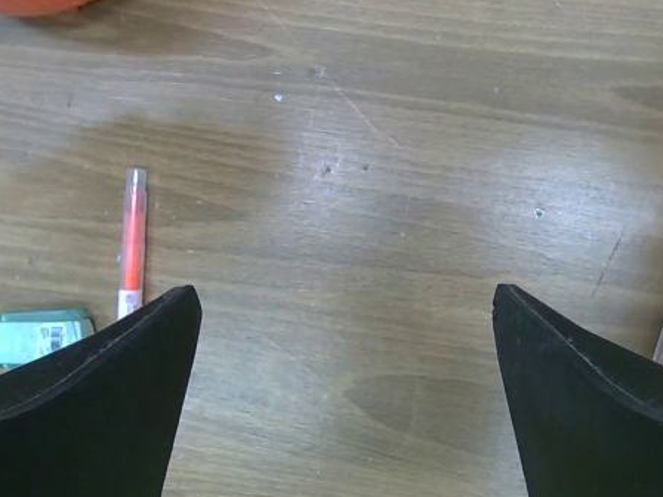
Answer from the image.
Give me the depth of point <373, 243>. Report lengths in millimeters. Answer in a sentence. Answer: The range from the camera to point <373, 243> is 248 millimeters.
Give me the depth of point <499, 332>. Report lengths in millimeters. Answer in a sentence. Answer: The range from the camera to point <499, 332> is 141 millimeters.
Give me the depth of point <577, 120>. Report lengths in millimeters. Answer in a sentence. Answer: The range from the camera to point <577, 120> is 228 millimeters.
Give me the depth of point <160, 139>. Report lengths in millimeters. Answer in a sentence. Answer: The range from the camera to point <160, 139> is 267 millimeters.
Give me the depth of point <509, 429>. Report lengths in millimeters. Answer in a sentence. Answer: The range from the camera to point <509, 429> is 239 millimeters.
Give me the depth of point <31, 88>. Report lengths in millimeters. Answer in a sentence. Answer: The range from the camera to point <31, 88> is 279 millimeters.
